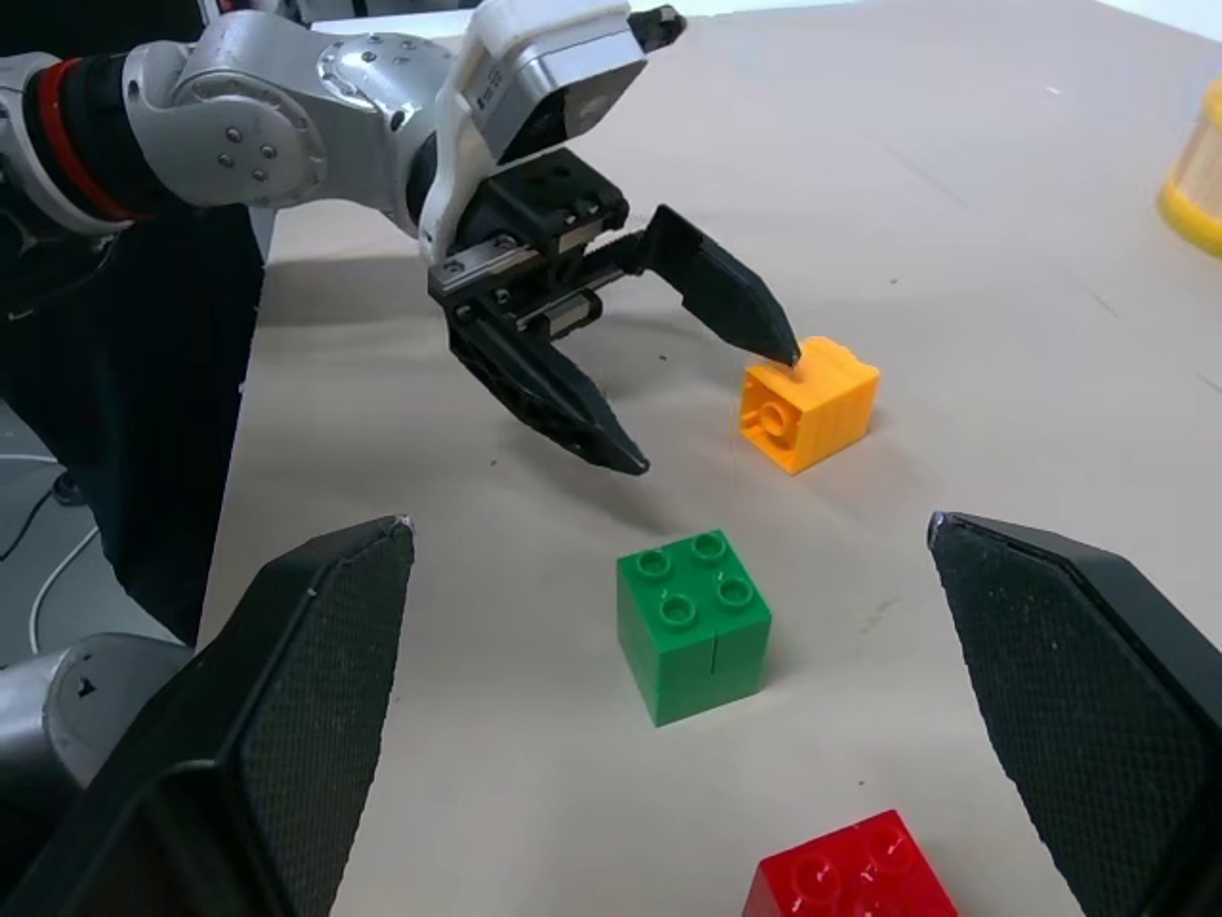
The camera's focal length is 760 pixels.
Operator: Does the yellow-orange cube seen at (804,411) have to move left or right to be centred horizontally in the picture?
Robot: Left.
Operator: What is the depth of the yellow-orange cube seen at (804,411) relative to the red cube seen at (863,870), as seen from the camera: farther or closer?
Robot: Farther.
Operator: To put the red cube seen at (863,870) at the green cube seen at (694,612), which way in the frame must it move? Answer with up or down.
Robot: Up.
